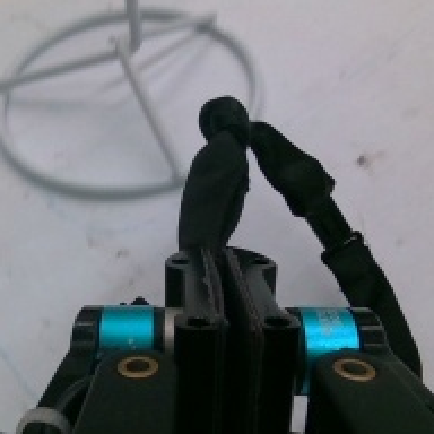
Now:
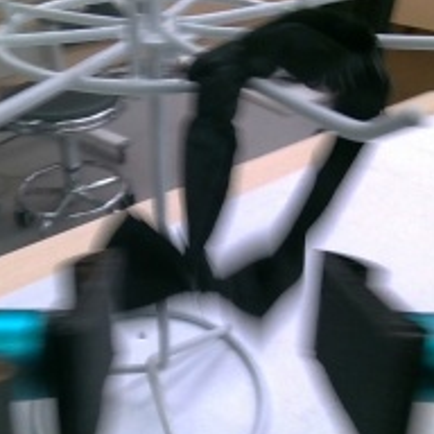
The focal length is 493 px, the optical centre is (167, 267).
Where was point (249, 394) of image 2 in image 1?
[242, 83]
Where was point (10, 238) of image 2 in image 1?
out of view
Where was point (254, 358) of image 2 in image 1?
[245, 46]
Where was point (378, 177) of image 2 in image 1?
out of view
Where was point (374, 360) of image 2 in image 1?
on the gripper
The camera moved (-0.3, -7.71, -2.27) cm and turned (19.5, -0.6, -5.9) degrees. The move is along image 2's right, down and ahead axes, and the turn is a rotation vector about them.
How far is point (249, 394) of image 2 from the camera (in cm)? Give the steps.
In image 1: (242, 83)
Lens distortion: small
With the camera's turn undone = (242, 83) rotated by (-19.5, 0.6, 5.9) degrees = (252, 267)
Shift in y = 267 − 394 = -127 px
Pixels from centre = 267 − 267 = 0 px
Depth = (focal length × move down − pixels from centre × move ahead) ÷ shift = (493 × (-7.71) − 0 × (-2.27)) ÷ (-127) = (-3801.03 − 0) ÷ (-127) = -3801.03 ÷ (-127) = 29.9 cm
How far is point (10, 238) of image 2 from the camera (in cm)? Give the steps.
In image 1: out of view, so can't triangulate
Depth ≈ 156.1 cm
